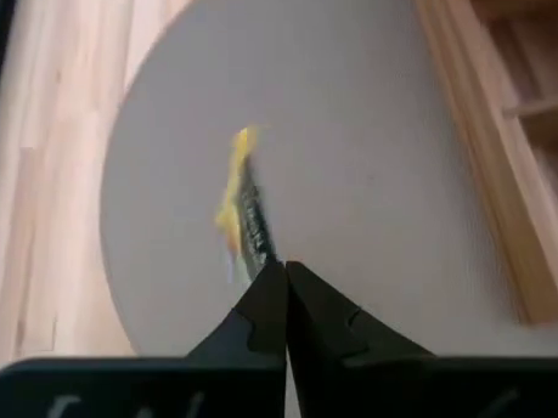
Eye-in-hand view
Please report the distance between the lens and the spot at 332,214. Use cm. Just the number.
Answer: 21.6
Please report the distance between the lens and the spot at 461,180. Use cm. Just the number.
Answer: 20.7
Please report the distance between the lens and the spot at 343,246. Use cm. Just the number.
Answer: 20.9
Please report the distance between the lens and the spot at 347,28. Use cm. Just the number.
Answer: 25.2
